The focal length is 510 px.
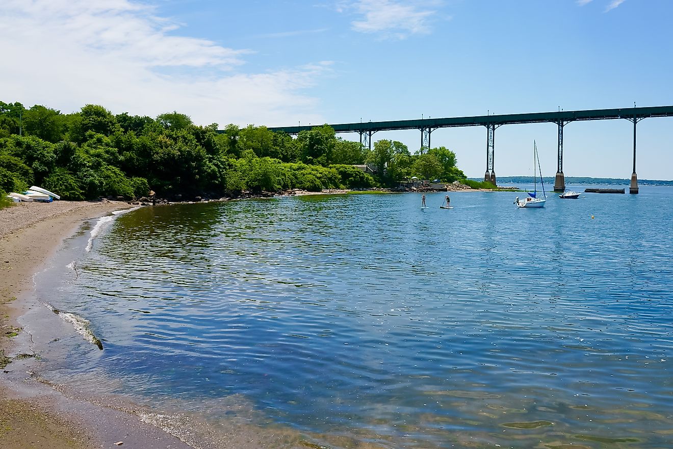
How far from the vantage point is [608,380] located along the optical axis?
1284cm

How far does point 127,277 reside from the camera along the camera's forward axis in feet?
82.7

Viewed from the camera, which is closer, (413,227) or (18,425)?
(18,425)

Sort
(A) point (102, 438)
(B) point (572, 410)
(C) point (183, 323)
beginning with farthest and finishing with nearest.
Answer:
1. (C) point (183, 323)
2. (B) point (572, 410)
3. (A) point (102, 438)

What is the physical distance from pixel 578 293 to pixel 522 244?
1920 centimetres

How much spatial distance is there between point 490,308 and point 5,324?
1668cm

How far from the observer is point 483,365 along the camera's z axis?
1386cm

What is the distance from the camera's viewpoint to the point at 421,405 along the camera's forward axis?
11.3 m

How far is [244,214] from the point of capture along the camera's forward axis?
221ft

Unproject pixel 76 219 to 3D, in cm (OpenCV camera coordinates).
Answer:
(-2608, -49, 5128)

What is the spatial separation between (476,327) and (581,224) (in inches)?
2051

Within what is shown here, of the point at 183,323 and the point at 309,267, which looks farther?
the point at 309,267

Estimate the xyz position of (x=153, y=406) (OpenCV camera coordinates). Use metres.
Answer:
(-3.88, 3.87, 10.88)

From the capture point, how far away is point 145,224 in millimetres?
51438

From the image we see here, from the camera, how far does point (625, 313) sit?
64.2 ft

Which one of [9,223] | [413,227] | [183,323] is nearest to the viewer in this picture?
[183,323]

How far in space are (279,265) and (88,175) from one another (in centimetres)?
5696

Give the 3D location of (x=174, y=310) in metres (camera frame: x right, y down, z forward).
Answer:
(-6.10, 3.25, 19.23)

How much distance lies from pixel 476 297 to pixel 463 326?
15.7 ft

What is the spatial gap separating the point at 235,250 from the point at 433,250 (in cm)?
1408

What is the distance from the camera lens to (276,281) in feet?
81.9

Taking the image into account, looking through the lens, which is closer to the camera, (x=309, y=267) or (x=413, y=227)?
(x=309, y=267)

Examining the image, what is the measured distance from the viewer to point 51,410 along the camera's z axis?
33.4ft
